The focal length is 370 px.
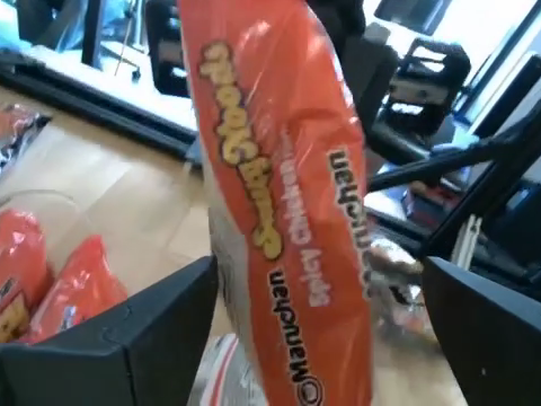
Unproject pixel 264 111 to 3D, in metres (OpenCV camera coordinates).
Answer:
(-0.001, -0.023, 0.093)

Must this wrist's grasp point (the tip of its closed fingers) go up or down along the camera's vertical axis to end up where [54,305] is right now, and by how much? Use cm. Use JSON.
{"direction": "down", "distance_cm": 3.6}

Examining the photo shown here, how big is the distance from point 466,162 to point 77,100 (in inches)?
22.51

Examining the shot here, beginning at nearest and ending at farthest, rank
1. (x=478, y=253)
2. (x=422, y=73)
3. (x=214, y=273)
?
(x=214, y=273) → (x=422, y=73) → (x=478, y=253)

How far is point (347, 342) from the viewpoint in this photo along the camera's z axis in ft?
0.300

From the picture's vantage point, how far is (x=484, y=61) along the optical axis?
10.180ft

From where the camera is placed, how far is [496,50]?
9.925 feet

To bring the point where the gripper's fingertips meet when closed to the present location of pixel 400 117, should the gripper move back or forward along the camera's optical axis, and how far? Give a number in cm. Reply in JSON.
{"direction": "forward", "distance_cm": 13.2}

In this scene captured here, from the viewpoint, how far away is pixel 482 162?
0.499 meters

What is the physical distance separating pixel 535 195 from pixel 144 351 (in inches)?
125.41

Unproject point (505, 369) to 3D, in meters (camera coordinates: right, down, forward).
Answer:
(0.046, 0.033, 0.069)

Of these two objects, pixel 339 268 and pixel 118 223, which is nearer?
pixel 339 268

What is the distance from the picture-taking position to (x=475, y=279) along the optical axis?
0.086 meters

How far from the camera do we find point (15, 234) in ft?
0.722

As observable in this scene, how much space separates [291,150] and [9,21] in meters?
3.357

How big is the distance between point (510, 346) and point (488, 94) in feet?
12.078

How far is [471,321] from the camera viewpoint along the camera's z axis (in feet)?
0.261

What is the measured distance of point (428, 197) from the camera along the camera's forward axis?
9.517ft

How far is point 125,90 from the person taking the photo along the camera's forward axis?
2.066 feet

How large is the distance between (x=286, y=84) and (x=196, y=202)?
0.424m

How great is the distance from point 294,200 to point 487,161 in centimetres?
50.8

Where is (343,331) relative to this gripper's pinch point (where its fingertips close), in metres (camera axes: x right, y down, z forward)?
(0.004, 0.012, -0.017)

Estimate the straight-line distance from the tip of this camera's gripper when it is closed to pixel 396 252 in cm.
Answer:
38.0

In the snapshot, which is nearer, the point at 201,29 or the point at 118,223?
the point at 201,29

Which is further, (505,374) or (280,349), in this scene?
(280,349)

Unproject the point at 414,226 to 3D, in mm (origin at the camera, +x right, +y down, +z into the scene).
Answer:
(258, 41, 643)

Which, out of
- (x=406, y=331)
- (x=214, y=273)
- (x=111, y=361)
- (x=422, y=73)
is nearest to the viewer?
(x=111, y=361)
